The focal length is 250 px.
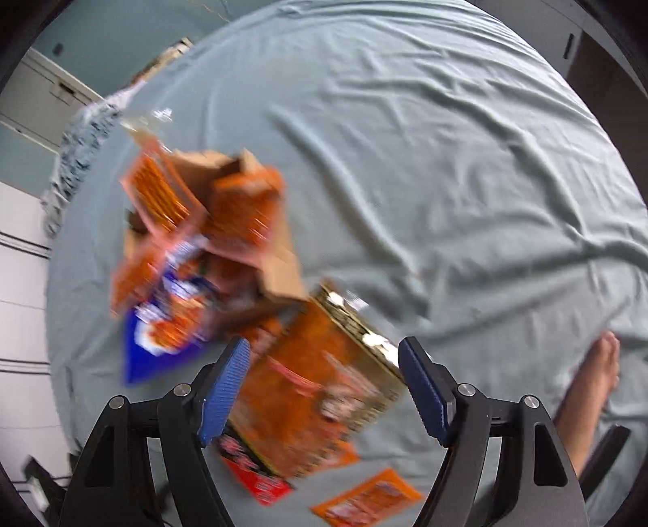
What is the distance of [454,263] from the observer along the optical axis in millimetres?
178

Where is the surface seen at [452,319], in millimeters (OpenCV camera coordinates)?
(96, 33, 169)

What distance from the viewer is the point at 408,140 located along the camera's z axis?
0.225 metres

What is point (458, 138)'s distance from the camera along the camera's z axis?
0.196 meters

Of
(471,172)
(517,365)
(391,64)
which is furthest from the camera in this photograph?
(391,64)

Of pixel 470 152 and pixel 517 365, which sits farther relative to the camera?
pixel 470 152

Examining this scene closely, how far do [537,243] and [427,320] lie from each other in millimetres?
110

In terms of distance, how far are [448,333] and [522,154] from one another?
7.03 inches

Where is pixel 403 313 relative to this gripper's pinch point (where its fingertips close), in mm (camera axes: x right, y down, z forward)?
(61, -6, 60)

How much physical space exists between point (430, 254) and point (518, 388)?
0.129 meters

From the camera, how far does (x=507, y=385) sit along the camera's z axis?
133 millimetres

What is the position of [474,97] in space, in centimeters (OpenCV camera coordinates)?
(16.8, -19.8, 19.2)

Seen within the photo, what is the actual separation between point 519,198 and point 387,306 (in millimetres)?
147

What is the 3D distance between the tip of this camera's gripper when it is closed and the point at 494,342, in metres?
0.124

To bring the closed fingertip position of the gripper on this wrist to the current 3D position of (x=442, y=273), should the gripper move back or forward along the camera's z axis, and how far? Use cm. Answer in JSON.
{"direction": "forward", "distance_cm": 5.3}

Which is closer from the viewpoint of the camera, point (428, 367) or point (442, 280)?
point (428, 367)

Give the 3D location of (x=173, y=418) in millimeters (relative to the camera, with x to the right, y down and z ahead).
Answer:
(-41, 39, 51)

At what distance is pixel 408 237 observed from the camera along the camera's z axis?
20.4cm

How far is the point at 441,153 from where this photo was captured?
0.667 feet

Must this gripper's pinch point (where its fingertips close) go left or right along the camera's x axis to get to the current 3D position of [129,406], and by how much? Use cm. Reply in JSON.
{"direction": "left", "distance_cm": 6.4}

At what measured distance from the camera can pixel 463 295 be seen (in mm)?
169

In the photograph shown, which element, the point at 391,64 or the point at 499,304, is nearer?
the point at 499,304

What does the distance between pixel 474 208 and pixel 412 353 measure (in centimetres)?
15.0

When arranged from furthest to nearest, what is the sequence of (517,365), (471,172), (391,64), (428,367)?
(391,64) > (471,172) > (517,365) > (428,367)

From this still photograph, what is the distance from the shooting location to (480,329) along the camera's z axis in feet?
0.511

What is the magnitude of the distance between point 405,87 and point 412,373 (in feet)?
1.063

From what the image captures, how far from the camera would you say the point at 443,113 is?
0.688 feet
